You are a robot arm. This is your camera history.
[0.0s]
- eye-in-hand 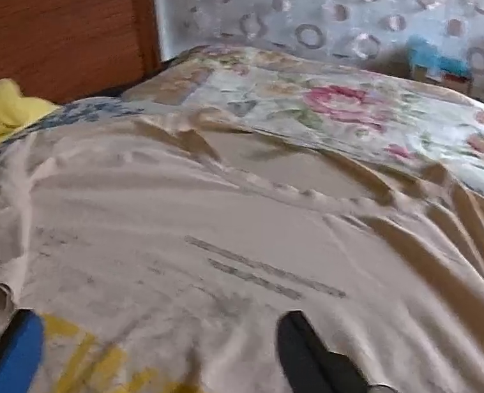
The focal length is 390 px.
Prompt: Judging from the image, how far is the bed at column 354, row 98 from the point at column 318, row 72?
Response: 0.23 m

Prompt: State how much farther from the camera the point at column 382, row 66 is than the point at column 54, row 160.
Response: 1.51 m

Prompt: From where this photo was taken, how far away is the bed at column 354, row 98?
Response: 1.18 m

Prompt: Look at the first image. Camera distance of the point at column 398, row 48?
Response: 1.81 m

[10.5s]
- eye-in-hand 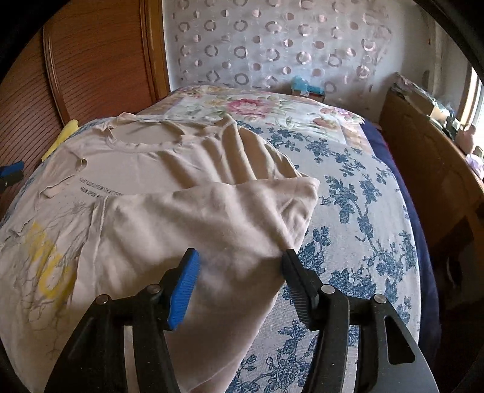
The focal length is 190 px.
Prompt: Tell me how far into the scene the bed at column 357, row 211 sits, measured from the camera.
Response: 0.16 m

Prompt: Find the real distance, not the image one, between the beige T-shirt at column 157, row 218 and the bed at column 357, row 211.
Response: 0.18 m

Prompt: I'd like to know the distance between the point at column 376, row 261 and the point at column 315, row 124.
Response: 0.89 m

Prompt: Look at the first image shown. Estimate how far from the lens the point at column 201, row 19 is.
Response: 2.13 m

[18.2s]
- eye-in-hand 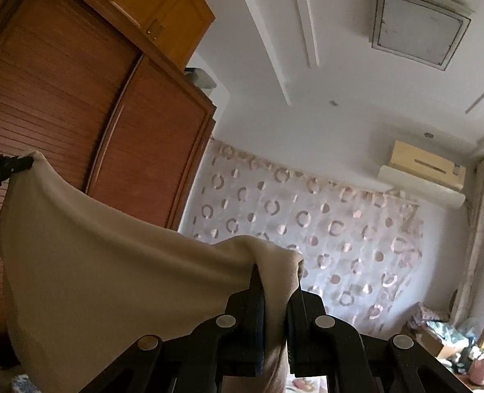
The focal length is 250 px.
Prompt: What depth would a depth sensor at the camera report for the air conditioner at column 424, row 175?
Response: 1.81 m

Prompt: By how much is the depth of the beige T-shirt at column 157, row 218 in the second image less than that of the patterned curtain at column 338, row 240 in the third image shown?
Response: 1.96 m

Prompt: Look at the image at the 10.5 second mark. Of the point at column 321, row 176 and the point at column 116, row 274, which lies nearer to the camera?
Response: the point at column 116, row 274

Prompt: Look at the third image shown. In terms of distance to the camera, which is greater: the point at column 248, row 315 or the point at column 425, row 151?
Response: the point at column 425, row 151

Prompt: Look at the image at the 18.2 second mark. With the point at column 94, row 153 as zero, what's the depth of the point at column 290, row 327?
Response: -0.86 m

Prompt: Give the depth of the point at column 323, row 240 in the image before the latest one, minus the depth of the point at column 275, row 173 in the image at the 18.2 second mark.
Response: -2.25 m

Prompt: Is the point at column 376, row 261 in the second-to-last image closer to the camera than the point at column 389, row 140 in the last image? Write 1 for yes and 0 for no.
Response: 1

